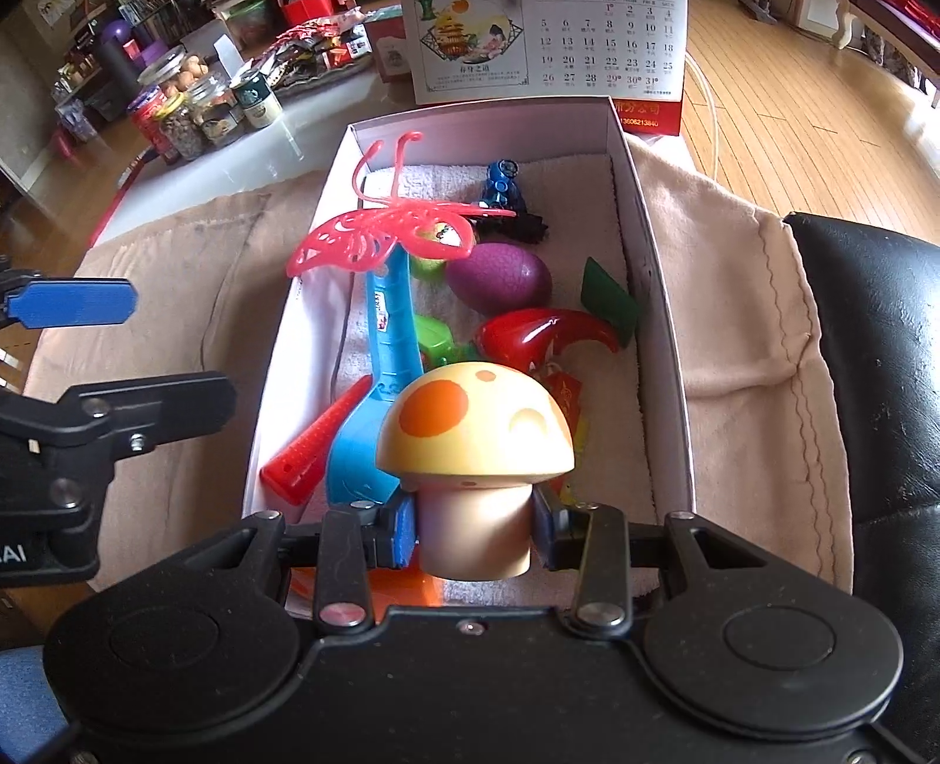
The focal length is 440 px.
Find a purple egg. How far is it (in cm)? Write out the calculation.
Position in the image: (500, 280)
Opposite edges: (450, 287), (546, 267)
Size in pixels = √((546 − 450)² + (287 − 267)²) = 98 px
Physical size ≈ 5.9 cm
Distance from the camera = focal length × physical size / size in pixels = 440 × 5.9 / 98 = 26.5 cm
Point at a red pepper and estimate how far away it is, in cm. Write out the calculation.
Position in the image: (523, 338)
Opposite edges: (480, 352), (604, 321)
Size in pixels = √((604 − 480)² + (352 − 321)²) = 128 px
Physical size ≈ 7.2 cm
Distance from the camera = focal length × physical size / size in pixels = 440 × 7.2 / 128 = 24.8 cm
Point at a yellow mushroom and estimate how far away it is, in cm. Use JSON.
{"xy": [468, 439], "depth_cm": 10.1}
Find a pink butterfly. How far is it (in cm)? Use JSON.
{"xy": [357, 240], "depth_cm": 22.1}
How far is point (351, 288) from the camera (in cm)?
29.6
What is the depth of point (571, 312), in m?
0.24
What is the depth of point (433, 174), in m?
0.32
